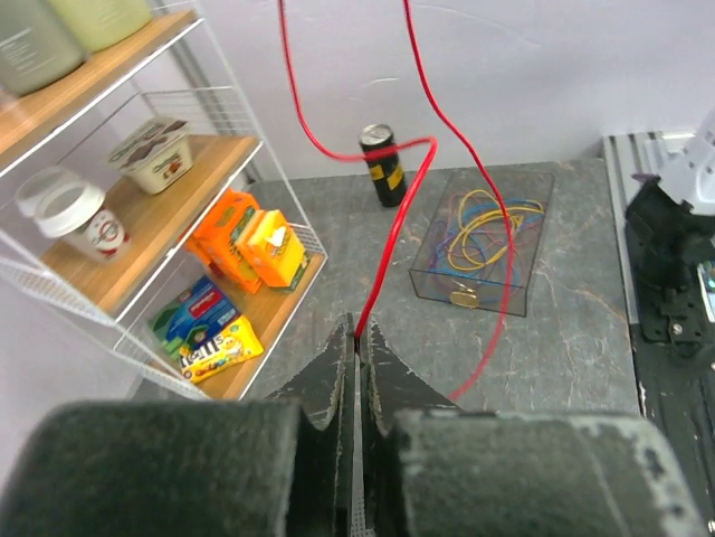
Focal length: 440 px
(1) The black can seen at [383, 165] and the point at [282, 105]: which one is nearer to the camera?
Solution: black can seen at [383, 165]
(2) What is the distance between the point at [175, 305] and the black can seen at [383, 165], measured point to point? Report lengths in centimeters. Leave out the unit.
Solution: 39.9
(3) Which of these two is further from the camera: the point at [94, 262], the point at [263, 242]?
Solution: point at [263, 242]
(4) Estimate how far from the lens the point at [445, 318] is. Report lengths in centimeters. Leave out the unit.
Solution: 62.3
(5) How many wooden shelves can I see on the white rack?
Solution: There are three wooden shelves in view.
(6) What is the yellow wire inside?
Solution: The yellow wire is inside a clear, see-through case.
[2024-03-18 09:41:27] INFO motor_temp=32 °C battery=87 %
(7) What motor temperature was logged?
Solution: The logged motor temperature was 32 °C.
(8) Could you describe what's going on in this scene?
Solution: A gripper with dark fingers is holding a red cable above a grey, stone-patterned surface. On the left is a white wire rack with wooden shelves holding cups, snack packages and bottles. A drink can and a clear case with coloured wires inside sit near the wall, and part of some black and white equipment shows on the right.
